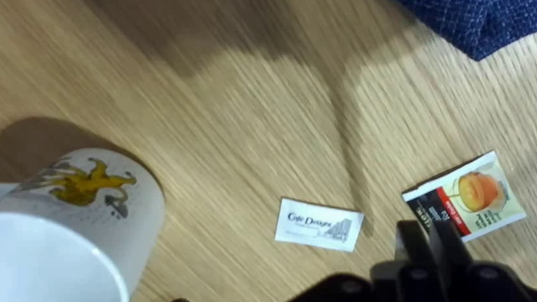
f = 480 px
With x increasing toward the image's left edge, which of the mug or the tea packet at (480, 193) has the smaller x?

The tea packet

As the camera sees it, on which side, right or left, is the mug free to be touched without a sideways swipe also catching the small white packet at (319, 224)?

Left

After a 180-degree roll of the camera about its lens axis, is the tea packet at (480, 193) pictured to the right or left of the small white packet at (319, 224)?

Left

